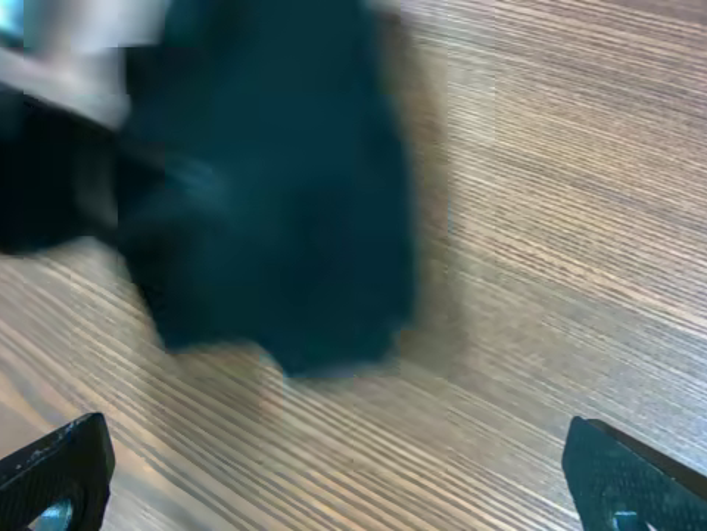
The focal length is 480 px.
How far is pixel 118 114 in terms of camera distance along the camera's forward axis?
34.7cm

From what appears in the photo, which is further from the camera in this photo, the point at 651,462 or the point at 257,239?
the point at 257,239

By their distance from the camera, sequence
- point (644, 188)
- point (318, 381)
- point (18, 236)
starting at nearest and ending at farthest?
point (18, 236) → point (644, 188) → point (318, 381)

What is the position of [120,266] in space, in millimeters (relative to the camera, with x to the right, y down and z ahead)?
(-179, 0, 362)

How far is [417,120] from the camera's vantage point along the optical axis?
29.6cm

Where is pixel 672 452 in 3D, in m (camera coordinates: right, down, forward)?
(0.170, 0.100, 0.255)

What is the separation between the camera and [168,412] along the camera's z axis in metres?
0.350

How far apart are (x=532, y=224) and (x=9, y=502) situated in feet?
0.870

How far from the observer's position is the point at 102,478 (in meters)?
0.091

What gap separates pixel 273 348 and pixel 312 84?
177mm

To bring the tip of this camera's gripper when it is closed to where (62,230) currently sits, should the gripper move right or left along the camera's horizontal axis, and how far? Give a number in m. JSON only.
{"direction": "left", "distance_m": 0.120}

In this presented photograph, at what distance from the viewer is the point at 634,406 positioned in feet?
0.854

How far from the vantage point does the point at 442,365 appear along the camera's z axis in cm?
29.1

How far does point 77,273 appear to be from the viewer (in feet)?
1.231

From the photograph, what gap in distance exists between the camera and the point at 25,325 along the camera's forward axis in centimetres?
39.2

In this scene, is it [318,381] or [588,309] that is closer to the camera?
[588,309]

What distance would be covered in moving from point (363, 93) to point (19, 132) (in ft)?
0.623

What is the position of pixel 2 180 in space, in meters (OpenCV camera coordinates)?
(-0.133, -0.032, 0.178)

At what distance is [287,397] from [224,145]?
0.178m

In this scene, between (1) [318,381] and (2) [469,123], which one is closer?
(2) [469,123]

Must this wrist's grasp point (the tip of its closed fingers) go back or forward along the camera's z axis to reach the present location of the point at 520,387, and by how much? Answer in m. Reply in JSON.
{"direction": "forward", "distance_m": 0.183}

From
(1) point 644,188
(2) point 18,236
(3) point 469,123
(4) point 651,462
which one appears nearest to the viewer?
(4) point 651,462

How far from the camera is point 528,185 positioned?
27.7 cm

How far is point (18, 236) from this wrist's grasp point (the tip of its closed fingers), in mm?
166

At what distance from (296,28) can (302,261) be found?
153 mm

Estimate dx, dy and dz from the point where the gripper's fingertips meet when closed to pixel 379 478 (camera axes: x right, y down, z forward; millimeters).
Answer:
(17, 100, 208)
